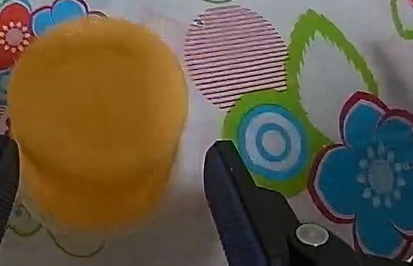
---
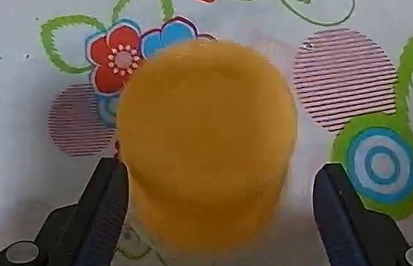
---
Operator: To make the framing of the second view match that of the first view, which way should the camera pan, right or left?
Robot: right
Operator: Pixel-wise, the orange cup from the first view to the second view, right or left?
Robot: right
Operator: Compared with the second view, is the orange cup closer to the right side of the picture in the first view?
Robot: no
